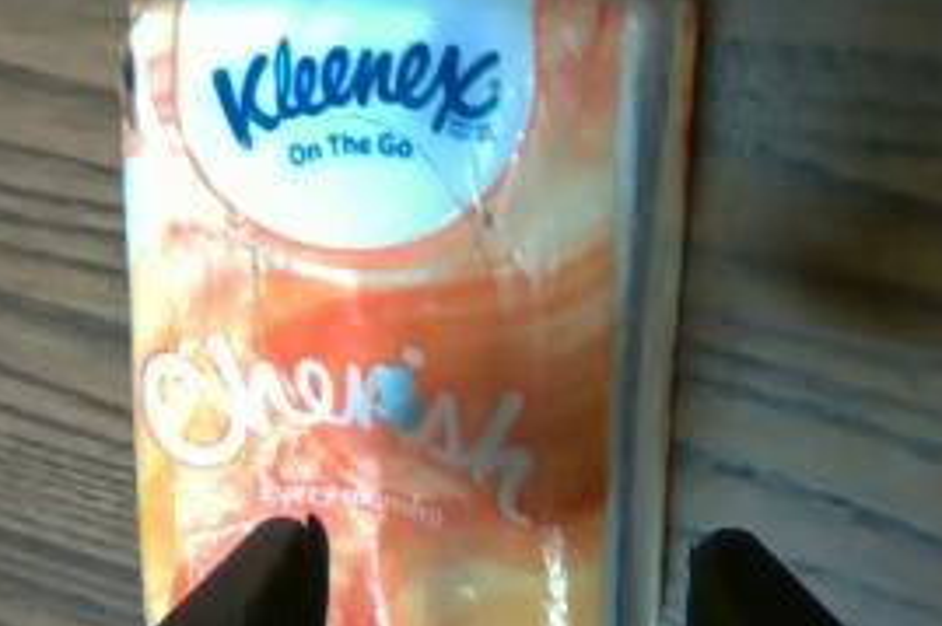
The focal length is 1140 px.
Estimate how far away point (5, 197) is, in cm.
14.7
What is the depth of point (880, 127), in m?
0.116
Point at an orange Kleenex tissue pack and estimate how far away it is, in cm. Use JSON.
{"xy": [404, 347], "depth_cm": 10.4}
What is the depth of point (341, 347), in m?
0.106
